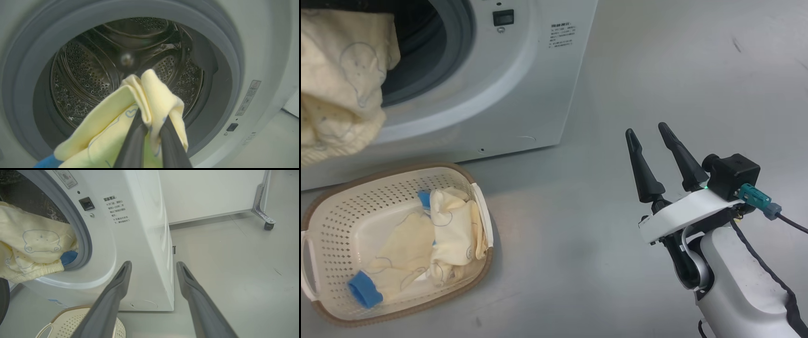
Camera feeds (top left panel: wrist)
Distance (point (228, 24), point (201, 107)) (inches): 6.8
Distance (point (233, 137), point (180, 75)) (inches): 9.9
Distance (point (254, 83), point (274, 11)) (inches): 4.0
